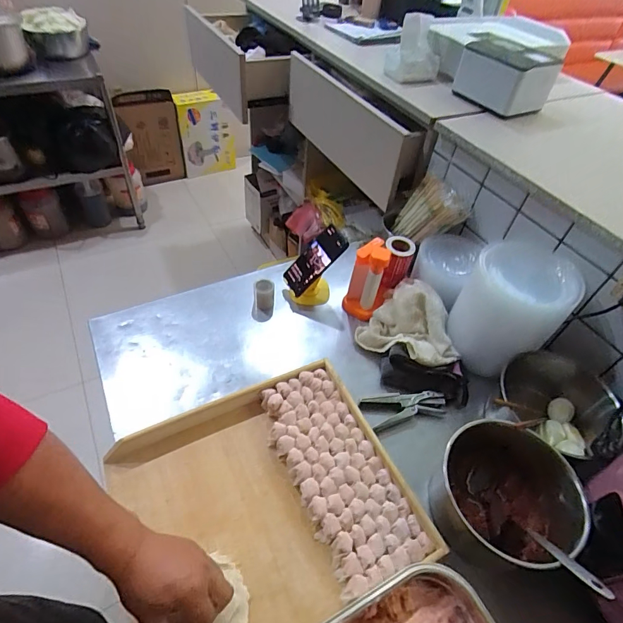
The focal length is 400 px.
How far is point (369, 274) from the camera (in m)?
0.799
